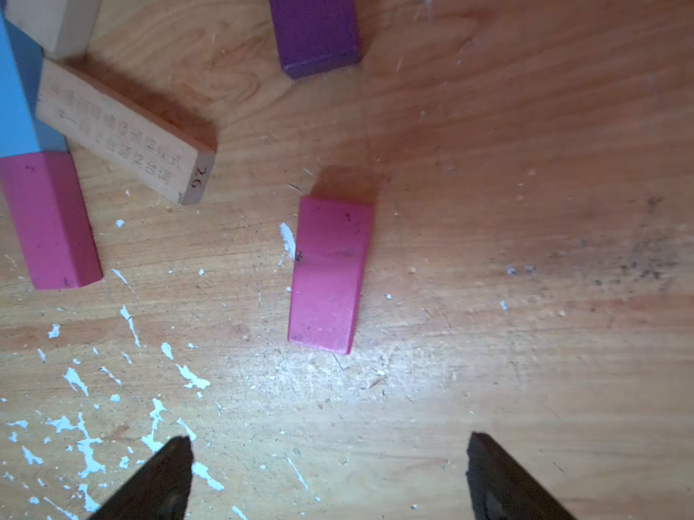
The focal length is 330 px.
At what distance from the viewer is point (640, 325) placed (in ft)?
0.455

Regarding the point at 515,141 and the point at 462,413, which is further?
the point at 462,413

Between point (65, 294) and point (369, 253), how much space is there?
0.171 metres

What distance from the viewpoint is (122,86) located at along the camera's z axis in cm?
14.5

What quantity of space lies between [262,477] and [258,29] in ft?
0.694

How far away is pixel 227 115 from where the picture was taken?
0.141 m

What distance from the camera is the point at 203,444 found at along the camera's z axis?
187 millimetres

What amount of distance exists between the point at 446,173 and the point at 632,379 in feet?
0.373

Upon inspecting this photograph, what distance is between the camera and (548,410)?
15.3 centimetres

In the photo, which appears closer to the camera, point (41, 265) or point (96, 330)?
point (41, 265)

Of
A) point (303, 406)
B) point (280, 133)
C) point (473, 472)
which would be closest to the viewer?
point (473, 472)

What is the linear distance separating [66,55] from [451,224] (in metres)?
0.177

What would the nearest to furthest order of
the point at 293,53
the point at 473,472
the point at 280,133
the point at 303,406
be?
the point at 473,472 < the point at 293,53 < the point at 280,133 < the point at 303,406

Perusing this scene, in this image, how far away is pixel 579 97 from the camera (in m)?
0.123

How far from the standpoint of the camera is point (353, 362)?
16.1 cm

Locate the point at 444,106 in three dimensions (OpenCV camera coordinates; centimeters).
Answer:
(3.7, -5.5, 12.9)

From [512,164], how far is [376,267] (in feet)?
0.214

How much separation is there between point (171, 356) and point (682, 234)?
23.4 cm

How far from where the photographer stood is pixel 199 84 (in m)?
0.140

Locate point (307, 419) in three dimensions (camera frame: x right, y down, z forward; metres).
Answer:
(-0.022, 0.079, 0.172)

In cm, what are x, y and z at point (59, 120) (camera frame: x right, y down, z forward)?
(-12.5, -5.6, 13.7)

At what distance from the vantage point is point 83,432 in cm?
19.9

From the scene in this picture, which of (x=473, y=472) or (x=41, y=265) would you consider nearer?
(x=473, y=472)
